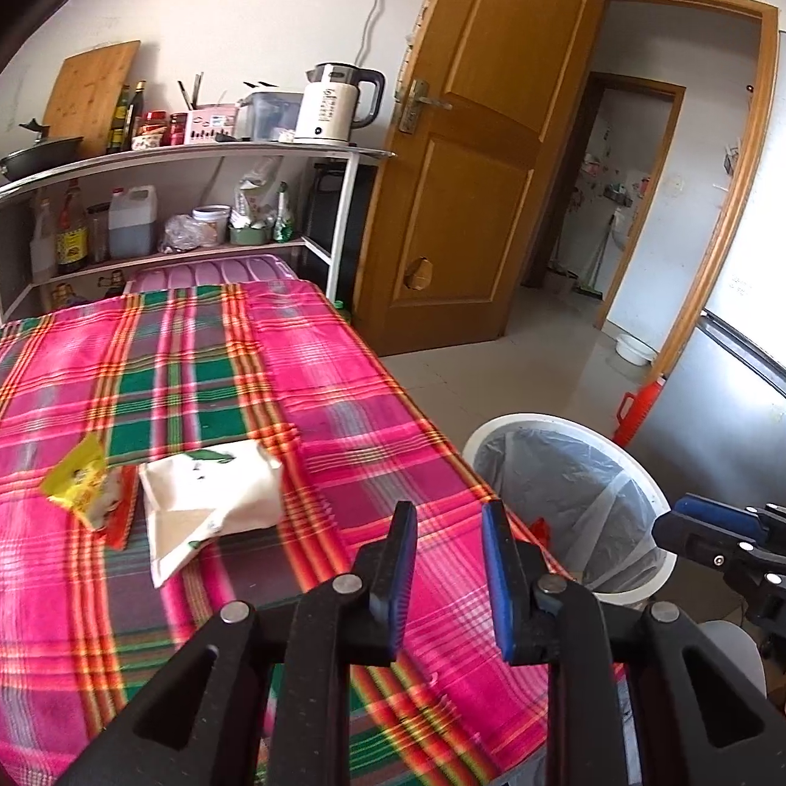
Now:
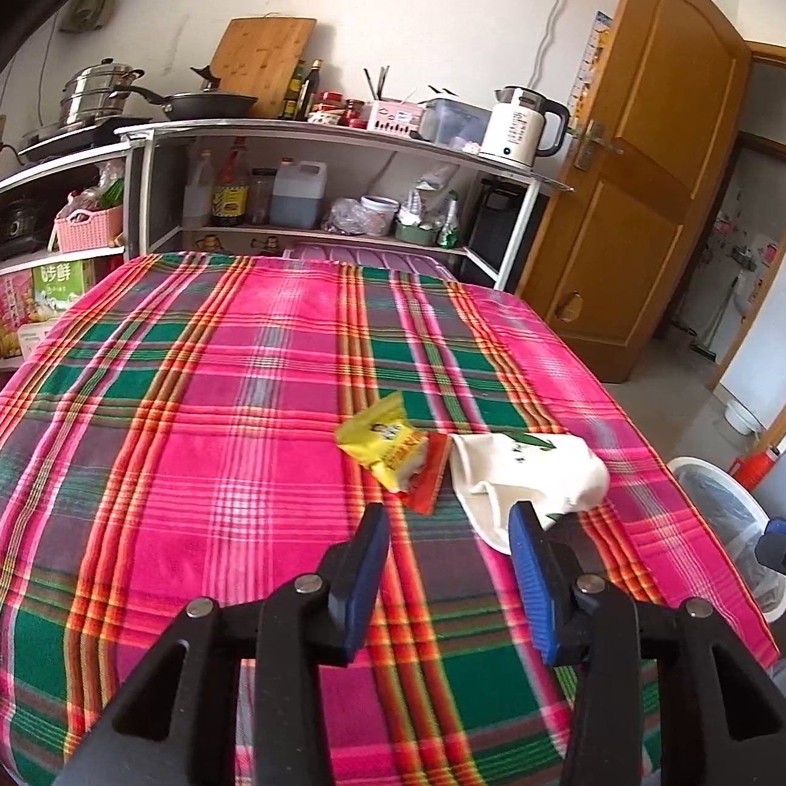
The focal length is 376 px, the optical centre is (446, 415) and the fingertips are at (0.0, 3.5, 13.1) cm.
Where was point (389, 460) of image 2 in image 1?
[79, 503]
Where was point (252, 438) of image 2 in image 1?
[18, 501]
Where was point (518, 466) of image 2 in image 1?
[199, 486]
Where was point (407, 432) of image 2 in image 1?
[92, 473]
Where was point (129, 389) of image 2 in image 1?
out of view
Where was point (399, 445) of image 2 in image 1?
[85, 488]
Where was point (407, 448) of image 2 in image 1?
[91, 489]
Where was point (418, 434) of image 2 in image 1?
[101, 473]
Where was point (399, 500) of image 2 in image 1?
[101, 538]
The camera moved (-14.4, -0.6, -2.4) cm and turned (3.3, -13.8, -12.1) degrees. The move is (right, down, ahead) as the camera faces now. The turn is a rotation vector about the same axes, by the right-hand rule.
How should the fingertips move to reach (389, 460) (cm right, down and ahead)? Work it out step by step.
Match in image 1: (79, 503)
Lens distortion: too large to triangulate
Depth ≈ 19.3 cm
Right of the camera = (x - centre x) * depth / focal length = (389 - 446) * 19.3 / 376 = -2.9 cm
Down from the camera = (y - centre y) * depth / focal length = (460 - 415) * 19.3 / 376 = 2.3 cm
Offset = (right, down, depth) - fingertips = (-2.9, 2.3, 19.3) - (0.0, 3.5, 13.1) = (-2.9, -1.2, 6.2) cm
Between the fingers? no
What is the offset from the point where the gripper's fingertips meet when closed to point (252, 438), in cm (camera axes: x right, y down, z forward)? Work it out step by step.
Match in image 1: (18, 501)
Lens distortion: too large to triangulate
Depth ≈ 20.1 cm
Right of the camera ≈ -11.5 cm
Down from the camera ≈ 1.4 cm
Offset = (right, down, depth) - fingertips = (-11.5, 1.4, 20.1) - (0.0, 3.5, 13.1) = (-11.5, -2.1, 7.0) cm
Between the fingers? no
